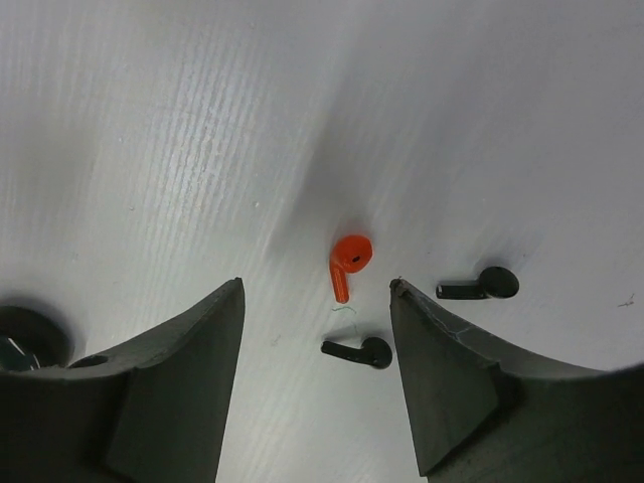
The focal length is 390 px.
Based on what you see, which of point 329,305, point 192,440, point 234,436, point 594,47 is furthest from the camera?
point 234,436

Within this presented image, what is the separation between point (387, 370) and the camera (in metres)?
0.19

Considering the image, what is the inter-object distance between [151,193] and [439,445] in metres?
0.14

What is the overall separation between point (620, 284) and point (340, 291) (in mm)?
121

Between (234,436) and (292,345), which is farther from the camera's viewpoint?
(234,436)

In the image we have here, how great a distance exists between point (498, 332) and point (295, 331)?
95 mm

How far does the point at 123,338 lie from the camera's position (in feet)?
0.64

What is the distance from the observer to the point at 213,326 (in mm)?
105

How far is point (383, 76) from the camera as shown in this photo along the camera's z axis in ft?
0.46

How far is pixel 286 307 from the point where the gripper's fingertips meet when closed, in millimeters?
37

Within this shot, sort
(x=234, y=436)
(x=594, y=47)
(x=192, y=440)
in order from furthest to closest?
1. (x=234, y=436)
2. (x=594, y=47)
3. (x=192, y=440)

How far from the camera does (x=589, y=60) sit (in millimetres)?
135

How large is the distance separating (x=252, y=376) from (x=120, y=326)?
69mm

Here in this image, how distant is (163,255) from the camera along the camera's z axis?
174mm

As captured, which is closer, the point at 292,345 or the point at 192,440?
the point at 192,440

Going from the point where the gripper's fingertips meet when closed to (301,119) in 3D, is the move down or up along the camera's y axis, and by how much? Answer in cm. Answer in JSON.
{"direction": "up", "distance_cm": 6.3}

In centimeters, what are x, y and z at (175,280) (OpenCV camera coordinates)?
(-6.7, 1.7, 17.9)

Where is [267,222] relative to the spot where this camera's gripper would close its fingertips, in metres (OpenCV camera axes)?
(-0.021, -0.025, 0.016)

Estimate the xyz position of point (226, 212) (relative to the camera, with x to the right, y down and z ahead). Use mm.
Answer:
(-40, -13, 164)

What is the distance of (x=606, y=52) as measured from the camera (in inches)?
5.25

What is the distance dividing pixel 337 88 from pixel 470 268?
0.09 m

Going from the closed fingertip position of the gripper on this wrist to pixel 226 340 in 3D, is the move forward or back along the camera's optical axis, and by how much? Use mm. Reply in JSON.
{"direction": "back", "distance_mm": 29}

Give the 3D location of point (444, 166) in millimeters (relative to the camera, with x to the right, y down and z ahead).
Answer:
(47, -30, 152)

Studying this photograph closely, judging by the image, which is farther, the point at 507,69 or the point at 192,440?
the point at 507,69

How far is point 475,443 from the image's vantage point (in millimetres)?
70

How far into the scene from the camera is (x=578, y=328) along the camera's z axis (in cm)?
17.8
